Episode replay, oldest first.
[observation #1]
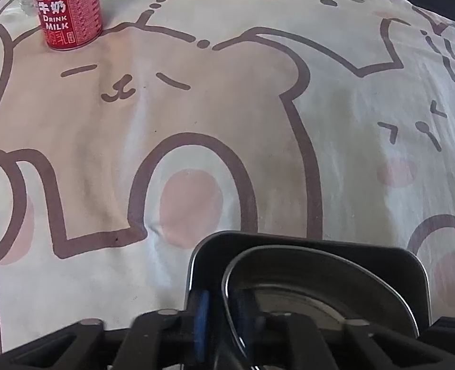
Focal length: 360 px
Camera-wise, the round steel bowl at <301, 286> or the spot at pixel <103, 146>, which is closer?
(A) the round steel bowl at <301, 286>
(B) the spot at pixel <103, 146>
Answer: A
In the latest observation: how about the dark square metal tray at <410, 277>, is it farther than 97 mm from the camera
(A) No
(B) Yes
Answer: B
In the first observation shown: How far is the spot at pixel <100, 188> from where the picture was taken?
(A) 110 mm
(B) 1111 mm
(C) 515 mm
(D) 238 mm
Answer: D
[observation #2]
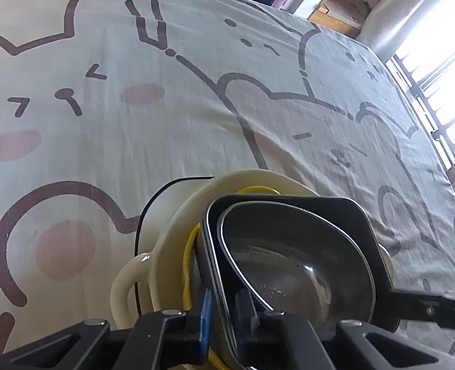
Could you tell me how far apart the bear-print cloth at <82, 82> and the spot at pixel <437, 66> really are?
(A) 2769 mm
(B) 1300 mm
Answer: A
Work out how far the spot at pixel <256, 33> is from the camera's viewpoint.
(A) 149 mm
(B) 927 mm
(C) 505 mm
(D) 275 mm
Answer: C
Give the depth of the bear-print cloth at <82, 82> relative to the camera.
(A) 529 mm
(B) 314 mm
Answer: B
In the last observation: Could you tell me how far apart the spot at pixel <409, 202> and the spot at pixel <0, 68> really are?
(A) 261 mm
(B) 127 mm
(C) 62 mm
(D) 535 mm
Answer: D
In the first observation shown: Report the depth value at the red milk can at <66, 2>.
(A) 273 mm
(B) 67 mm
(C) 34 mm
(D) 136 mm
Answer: A
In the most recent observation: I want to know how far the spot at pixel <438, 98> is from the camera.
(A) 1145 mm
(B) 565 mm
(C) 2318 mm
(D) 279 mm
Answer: C
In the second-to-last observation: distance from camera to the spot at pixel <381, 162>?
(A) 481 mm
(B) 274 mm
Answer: B
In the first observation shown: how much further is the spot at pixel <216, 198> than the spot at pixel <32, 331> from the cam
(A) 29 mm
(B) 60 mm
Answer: B
